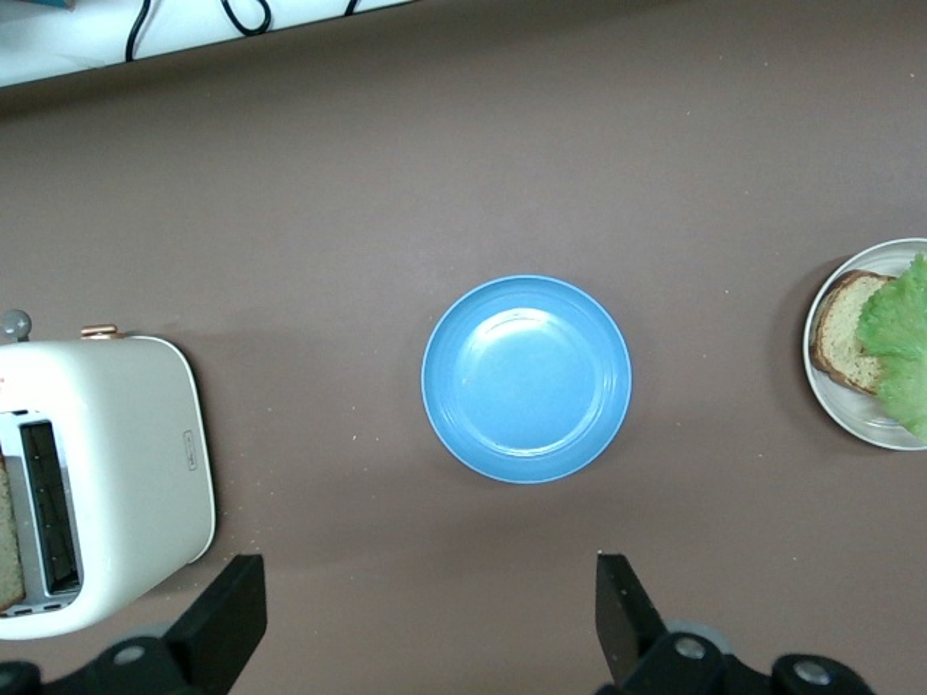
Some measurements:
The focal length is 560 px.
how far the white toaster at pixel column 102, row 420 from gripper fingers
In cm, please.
About 36.9 cm.

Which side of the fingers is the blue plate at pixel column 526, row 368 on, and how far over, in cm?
Right: 6.6 cm.

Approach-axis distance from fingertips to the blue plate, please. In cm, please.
About 38.7 cm.

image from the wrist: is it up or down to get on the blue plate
Up.

